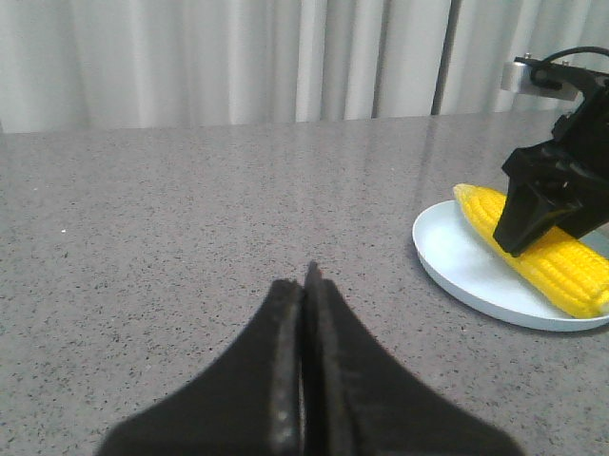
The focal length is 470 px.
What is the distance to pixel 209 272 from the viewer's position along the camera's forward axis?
393 mm

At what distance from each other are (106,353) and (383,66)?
62.6 centimetres

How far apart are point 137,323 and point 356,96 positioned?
54.5cm

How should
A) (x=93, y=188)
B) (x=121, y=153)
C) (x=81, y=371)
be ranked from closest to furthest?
(x=81, y=371) < (x=93, y=188) < (x=121, y=153)

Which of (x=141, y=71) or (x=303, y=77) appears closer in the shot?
(x=141, y=71)

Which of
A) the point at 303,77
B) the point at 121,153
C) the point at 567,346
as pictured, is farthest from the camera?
the point at 303,77

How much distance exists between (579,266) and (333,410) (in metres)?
0.354

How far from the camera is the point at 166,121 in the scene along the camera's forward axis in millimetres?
701

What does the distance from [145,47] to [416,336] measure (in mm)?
525

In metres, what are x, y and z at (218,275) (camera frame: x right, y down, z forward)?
(-0.073, 0.057, 0.390)

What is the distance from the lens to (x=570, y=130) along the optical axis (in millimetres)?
338

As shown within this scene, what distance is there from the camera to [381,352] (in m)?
0.084

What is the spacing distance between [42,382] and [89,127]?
18.86 inches

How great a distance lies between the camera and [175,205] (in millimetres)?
491

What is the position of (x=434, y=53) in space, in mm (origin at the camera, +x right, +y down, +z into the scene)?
(211, -251, 767)

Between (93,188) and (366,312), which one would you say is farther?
(93,188)

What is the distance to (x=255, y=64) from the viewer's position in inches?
27.45

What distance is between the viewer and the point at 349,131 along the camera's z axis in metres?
0.722

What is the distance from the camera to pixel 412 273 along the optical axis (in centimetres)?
40.4

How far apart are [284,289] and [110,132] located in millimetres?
633

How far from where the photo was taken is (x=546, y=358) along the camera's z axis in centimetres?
32.4

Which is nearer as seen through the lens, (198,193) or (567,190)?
(567,190)

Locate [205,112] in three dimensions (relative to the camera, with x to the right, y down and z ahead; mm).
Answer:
(-154, -146, 720)
